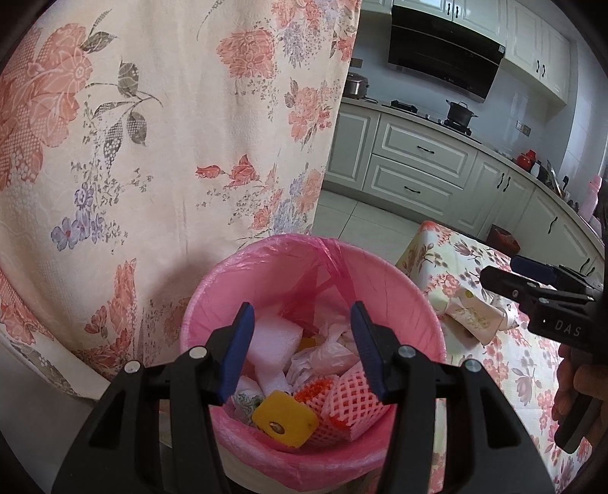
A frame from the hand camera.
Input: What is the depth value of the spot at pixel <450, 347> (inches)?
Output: 10.0in
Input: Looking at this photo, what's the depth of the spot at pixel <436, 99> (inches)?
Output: 57.4in
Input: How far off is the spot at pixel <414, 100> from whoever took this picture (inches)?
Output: 61.1in
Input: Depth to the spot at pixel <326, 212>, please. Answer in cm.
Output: 164.7cm
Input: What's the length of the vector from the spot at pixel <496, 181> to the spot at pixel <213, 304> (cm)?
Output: 187.7cm
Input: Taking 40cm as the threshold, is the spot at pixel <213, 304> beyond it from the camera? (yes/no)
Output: no
